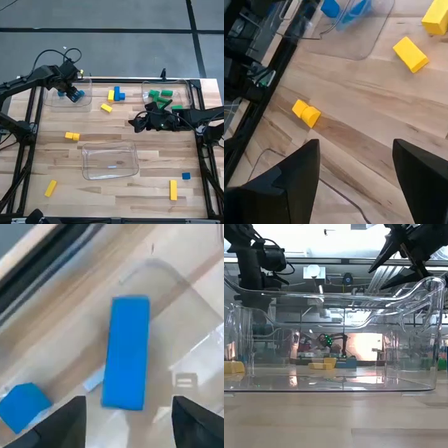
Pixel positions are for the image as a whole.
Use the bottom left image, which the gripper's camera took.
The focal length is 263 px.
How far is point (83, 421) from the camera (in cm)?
9.2
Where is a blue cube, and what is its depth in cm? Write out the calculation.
Pixel: (22, 407)
Opposite edges: (3, 421), (40, 389)
Span in pixels = √((40 - 3)² + (421 - 389)²) = 49 px
True span ≈ 4.0 cm
Depth = focal length × true span / span in pixels = 263 × 4.0 / 49 = 21.5 cm
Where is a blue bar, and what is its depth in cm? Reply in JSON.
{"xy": [125, 351], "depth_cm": 20.9}
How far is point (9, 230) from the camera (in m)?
1.15
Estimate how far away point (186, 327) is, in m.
0.23
